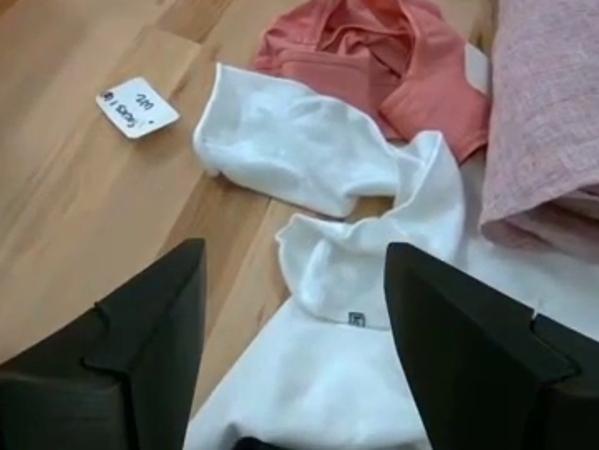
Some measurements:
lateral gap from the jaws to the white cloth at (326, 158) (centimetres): 3.7 right
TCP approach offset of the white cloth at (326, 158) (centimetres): 21.3
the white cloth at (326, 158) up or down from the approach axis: down
